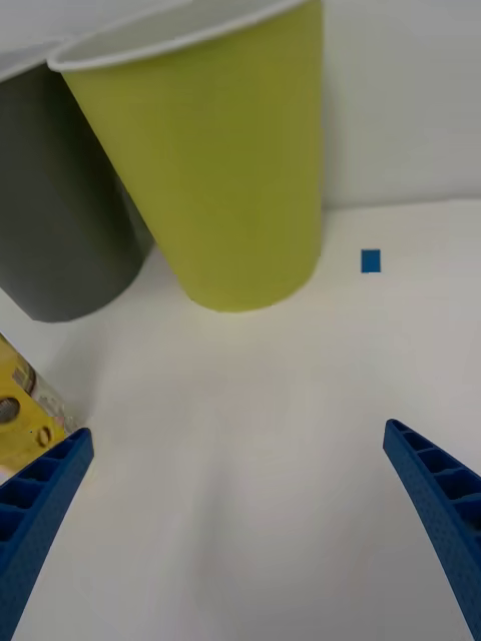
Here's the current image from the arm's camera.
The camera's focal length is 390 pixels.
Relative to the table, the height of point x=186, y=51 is 22 centimetres.
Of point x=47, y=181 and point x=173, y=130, point x=173, y=130 is higher.
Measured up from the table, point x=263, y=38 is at 22 centimetres.
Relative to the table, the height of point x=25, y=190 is 15 centimetres.
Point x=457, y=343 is 0 centimetres above the table.
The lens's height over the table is 27 centimetres.
